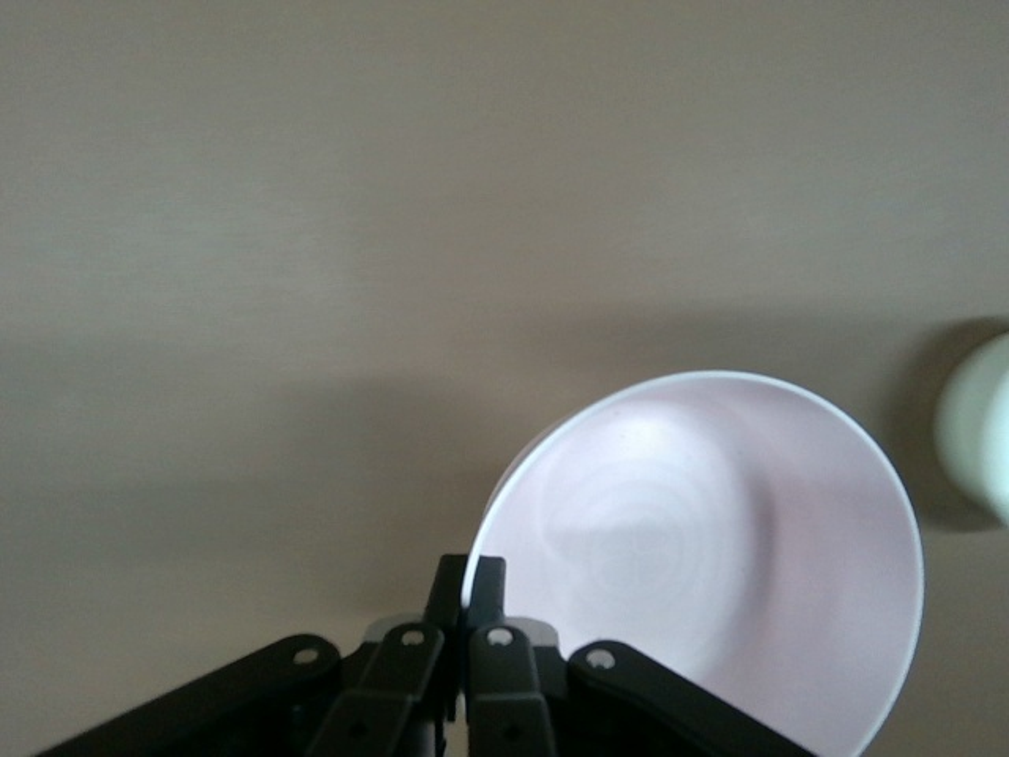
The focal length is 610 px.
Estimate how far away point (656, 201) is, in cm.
29.5
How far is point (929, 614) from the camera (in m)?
0.335
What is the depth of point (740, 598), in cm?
18.0
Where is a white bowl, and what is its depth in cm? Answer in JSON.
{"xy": [710, 519], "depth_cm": 17.9}
